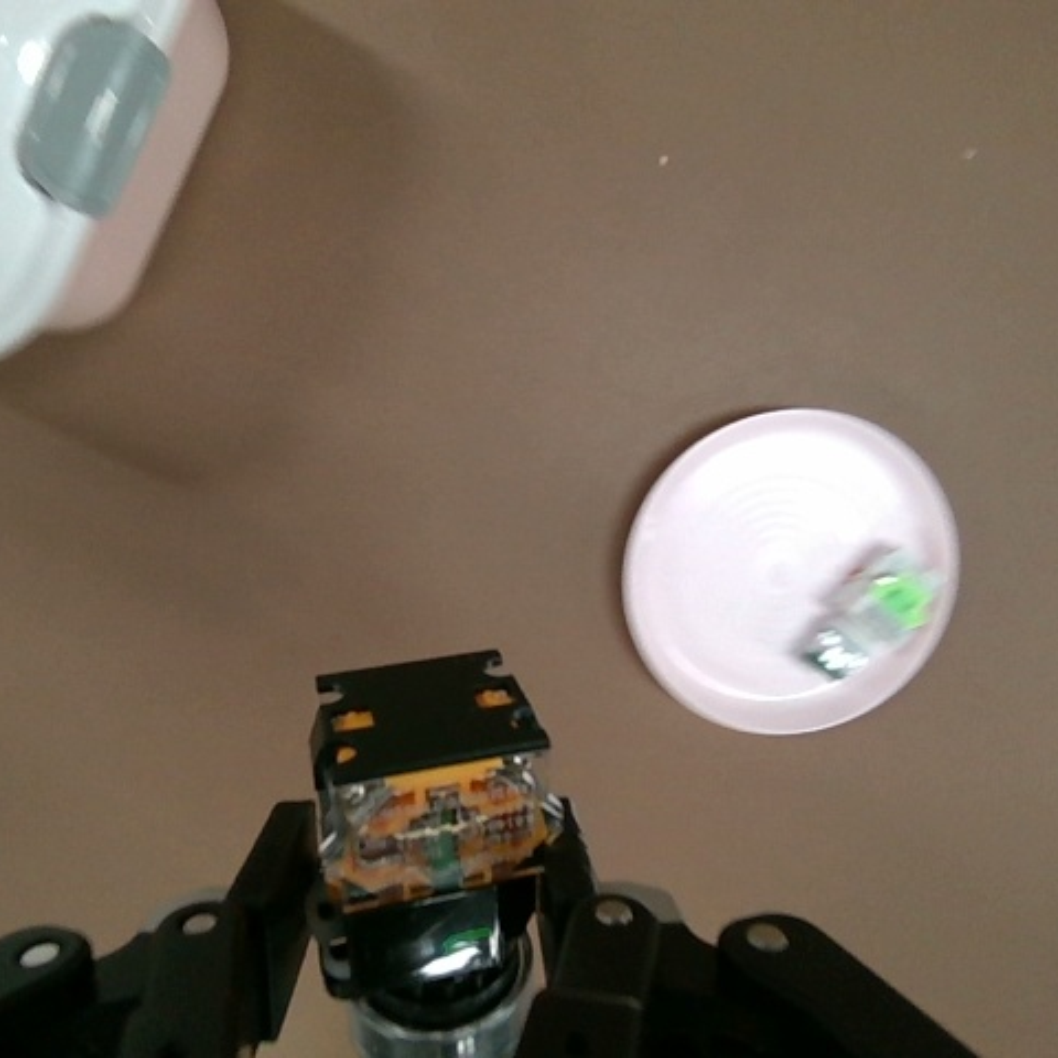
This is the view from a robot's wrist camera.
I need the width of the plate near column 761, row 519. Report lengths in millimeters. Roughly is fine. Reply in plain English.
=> I'd say 188 mm.
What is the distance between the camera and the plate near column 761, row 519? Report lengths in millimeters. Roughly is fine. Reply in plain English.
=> I'd estimate 482 mm.
